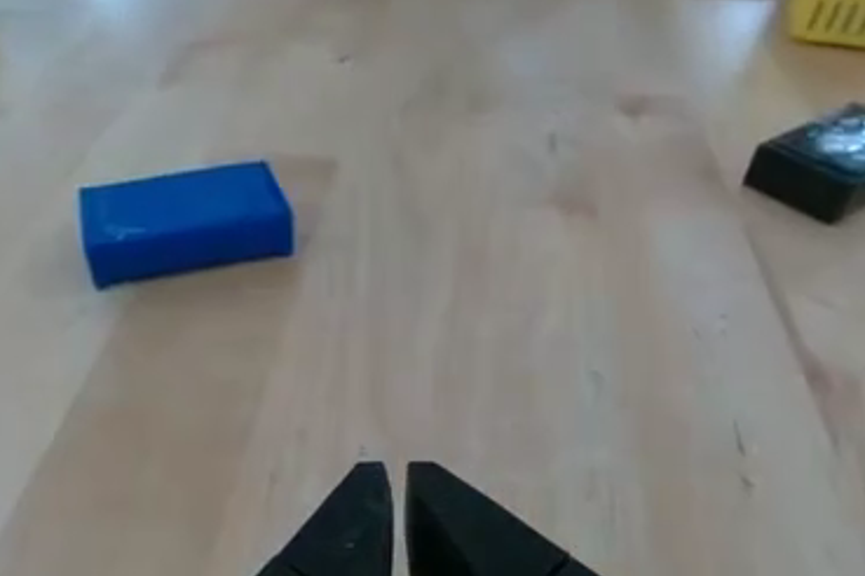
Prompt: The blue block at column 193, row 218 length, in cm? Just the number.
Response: 6.1

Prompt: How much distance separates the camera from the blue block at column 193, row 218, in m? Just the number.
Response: 0.225

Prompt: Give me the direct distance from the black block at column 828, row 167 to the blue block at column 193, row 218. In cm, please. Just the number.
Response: 20.8

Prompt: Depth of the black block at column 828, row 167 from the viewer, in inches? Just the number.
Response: 9.8

